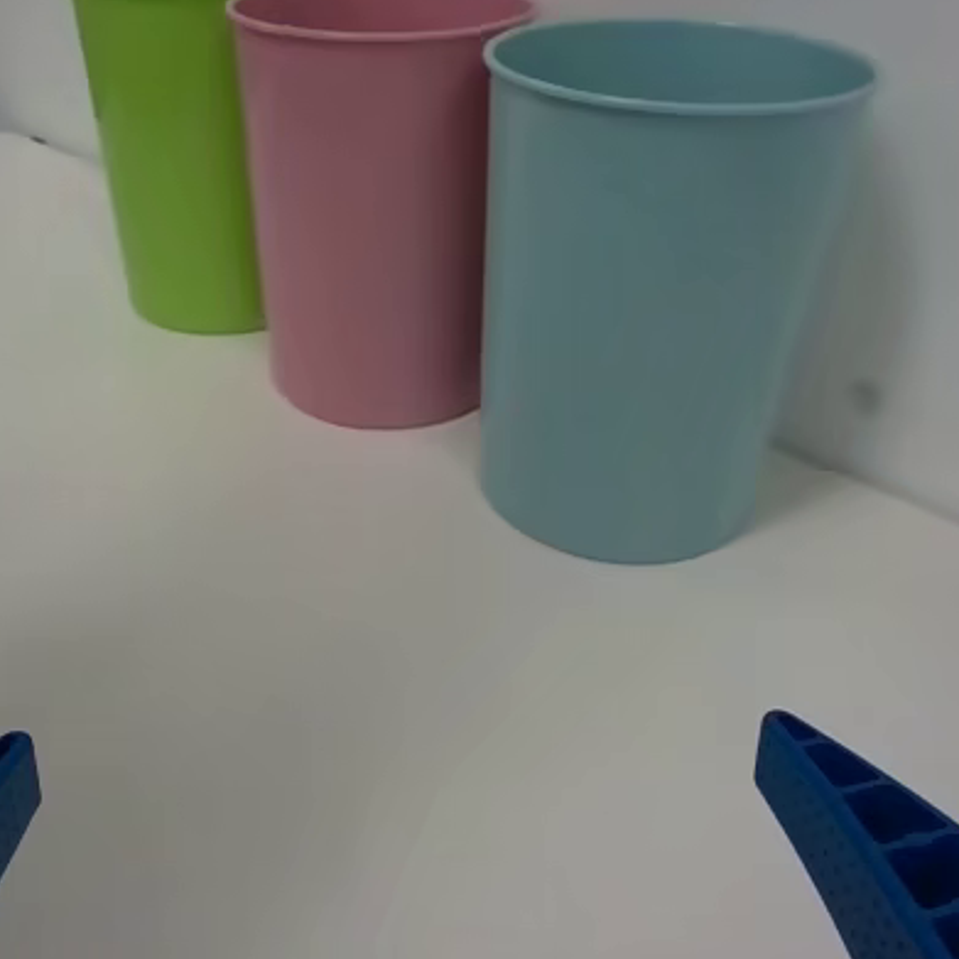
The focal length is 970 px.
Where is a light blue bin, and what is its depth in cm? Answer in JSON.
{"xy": [660, 298], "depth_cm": 39.7}
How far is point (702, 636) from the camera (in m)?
0.437
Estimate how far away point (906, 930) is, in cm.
9.4
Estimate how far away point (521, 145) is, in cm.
39.9
